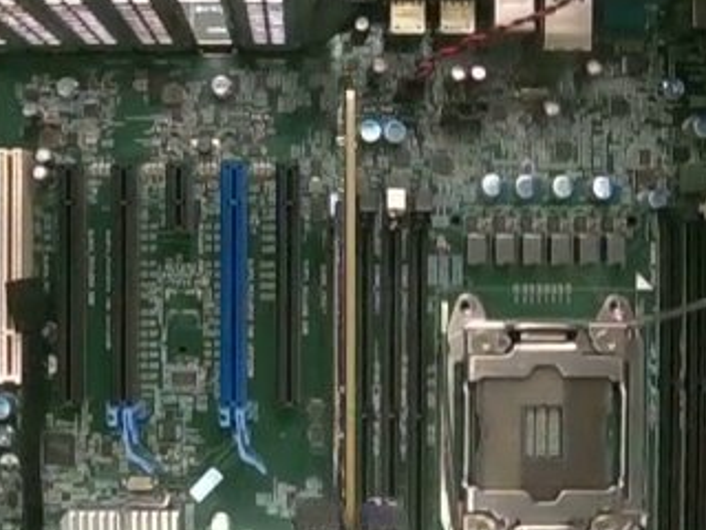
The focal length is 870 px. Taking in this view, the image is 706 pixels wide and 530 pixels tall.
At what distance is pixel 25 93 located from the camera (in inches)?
12.57

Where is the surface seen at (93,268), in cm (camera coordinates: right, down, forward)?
(-9.8, 0.1, 32.2)

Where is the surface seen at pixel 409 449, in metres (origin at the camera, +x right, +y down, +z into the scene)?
(0.020, 0.069, 0.327)

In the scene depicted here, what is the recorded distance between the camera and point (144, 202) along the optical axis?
1.059 ft

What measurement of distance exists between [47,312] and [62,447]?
0.052 m

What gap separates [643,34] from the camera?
33.3cm

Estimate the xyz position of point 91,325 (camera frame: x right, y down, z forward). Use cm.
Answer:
(-9.9, 2.3, 32.2)

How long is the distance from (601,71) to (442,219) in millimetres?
81

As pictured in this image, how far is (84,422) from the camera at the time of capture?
0.323 m

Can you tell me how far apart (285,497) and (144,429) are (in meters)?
0.059

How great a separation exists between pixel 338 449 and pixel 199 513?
58 mm

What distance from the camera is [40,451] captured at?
0.318m

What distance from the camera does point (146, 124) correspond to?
1.059 ft

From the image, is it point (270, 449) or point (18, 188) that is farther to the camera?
point (270, 449)

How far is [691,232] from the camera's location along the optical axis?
331 mm

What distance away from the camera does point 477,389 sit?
32.9 cm

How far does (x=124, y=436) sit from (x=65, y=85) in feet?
0.435

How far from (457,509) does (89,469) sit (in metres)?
0.139

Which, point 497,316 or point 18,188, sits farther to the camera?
point 497,316

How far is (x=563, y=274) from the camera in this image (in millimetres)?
333
